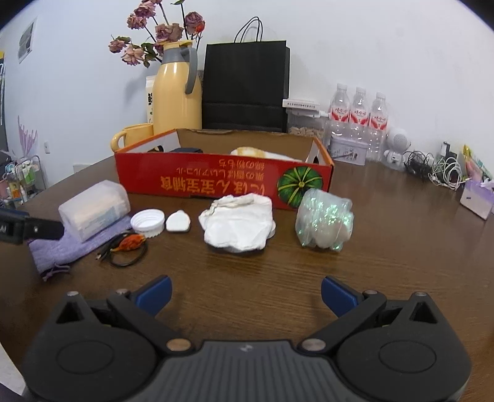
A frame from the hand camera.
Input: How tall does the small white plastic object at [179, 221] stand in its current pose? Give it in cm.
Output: 1.7 cm
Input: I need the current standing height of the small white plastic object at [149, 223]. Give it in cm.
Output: 1.7 cm
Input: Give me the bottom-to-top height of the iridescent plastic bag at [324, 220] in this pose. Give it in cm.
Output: 5.7 cm
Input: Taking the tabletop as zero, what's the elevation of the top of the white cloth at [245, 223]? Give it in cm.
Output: 2.5 cm
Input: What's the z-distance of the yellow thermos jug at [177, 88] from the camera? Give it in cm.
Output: 49.1 cm
